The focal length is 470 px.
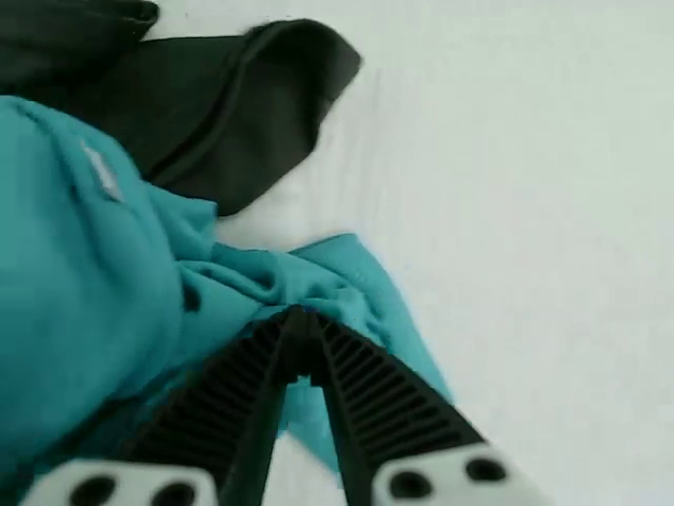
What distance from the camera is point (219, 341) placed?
0.143 metres

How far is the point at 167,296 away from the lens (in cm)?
13.4

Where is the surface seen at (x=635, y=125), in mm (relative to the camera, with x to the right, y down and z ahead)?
(110, -47, 176)

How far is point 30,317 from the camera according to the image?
0.364ft

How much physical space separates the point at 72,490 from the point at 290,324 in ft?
0.198

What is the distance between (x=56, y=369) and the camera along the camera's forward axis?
0.118 metres

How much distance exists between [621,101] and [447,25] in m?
0.072

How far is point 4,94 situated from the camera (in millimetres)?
165

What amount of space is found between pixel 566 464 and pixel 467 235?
8.9 centimetres

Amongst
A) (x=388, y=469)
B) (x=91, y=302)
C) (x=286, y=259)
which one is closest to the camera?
(x=388, y=469)

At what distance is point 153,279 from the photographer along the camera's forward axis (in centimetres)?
13.1

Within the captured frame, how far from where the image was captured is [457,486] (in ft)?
0.237

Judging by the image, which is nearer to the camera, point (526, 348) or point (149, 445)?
point (149, 445)

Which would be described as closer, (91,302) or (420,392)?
(420,392)

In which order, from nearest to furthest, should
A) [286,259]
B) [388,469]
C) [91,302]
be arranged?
[388,469] → [91,302] → [286,259]

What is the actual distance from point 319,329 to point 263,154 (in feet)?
0.271

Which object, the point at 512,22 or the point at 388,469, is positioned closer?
the point at 388,469

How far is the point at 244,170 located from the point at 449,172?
0.077 meters

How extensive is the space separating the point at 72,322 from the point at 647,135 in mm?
198

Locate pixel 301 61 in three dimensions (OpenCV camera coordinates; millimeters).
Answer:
(-12, -67, 168)

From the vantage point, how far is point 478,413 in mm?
175

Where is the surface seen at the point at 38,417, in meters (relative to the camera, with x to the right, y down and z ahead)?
(-0.073, 0.040, 0.117)

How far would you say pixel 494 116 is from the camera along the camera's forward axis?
18.3 centimetres
